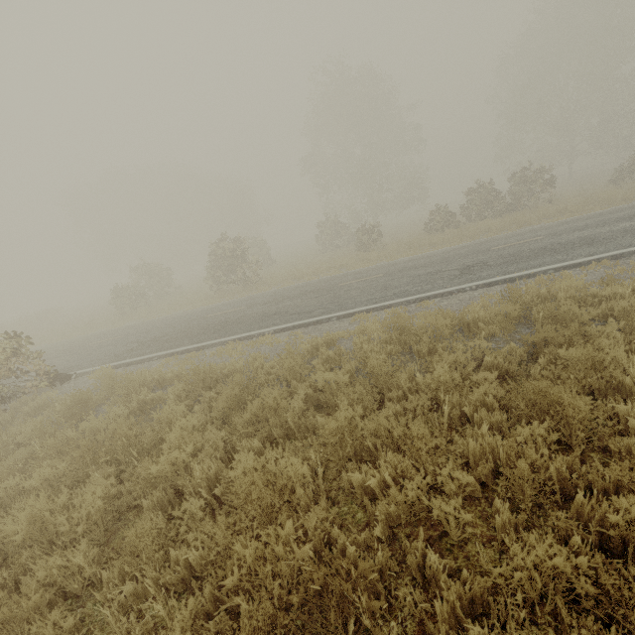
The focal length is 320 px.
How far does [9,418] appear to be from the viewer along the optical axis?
7777mm

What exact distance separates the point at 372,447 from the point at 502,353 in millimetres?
2642

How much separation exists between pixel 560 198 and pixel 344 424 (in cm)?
2428

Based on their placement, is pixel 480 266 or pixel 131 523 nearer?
pixel 131 523

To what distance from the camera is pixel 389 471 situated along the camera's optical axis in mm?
3348

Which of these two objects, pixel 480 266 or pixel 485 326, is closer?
pixel 485 326

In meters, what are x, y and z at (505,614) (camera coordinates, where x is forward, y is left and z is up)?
(2.23, -1.32, -2.08)

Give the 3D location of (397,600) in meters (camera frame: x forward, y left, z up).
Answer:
(2.52, -0.63, -2.25)

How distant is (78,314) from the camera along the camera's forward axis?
34.5 m

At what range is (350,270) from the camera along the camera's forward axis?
1719cm

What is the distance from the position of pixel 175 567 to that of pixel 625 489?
13.7ft

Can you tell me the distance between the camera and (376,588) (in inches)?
99.8

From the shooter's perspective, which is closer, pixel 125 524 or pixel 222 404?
pixel 125 524

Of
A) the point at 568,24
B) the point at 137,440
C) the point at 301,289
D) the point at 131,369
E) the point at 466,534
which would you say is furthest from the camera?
the point at 568,24

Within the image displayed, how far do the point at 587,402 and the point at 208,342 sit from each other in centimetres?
909

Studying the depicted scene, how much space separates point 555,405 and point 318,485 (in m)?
2.83

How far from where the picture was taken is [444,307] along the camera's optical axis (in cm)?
806

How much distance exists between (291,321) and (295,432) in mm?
5362

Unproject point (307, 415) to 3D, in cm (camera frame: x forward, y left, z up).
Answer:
(498, 16, -153)

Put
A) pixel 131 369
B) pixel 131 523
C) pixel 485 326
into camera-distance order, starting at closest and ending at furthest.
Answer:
pixel 131 523, pixel 485 326, pixel 131 369
